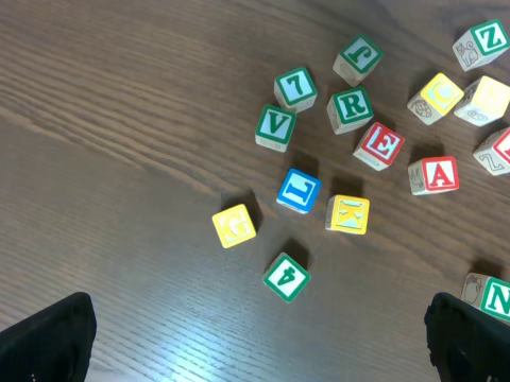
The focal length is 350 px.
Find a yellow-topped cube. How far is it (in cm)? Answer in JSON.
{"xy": [436, 100], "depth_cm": 30.5}
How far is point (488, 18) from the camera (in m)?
0.345
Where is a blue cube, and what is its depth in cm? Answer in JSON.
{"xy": [301, 187], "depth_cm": 29.7}
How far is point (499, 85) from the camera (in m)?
0.305
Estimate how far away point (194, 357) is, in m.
0.310
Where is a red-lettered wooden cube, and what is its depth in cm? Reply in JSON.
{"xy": [378, 148], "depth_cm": 30.1}
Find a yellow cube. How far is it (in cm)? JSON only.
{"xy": [232, 222], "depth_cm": 29.5}
